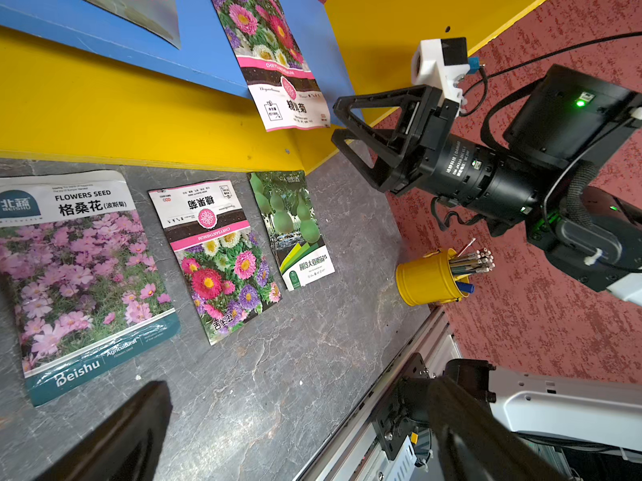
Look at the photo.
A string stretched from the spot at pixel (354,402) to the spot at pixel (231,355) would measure 219 mm.
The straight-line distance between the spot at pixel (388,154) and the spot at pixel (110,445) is 241 mm.
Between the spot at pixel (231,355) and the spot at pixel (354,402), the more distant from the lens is the spot at pixel (354,402).
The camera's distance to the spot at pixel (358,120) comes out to 252 mm.
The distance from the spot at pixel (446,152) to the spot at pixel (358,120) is 86 mm.
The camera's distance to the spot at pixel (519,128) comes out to 246 mm.
